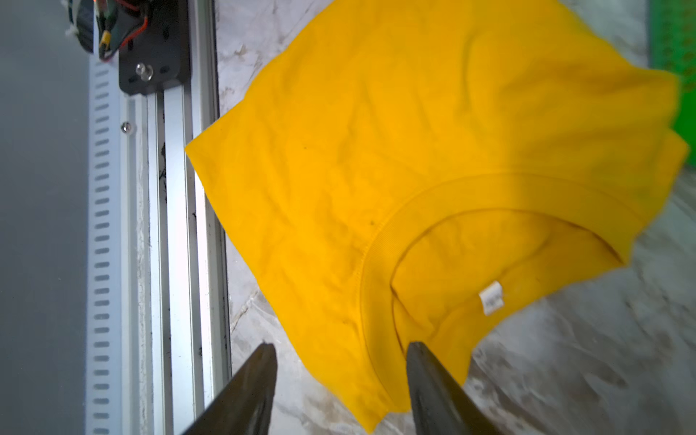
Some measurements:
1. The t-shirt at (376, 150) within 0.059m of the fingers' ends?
no
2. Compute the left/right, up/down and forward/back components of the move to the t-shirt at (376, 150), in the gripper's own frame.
0.022m to the right, then 0.051m up, then 0.106m forward
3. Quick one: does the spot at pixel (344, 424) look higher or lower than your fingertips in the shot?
lower
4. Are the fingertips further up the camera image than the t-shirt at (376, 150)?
no
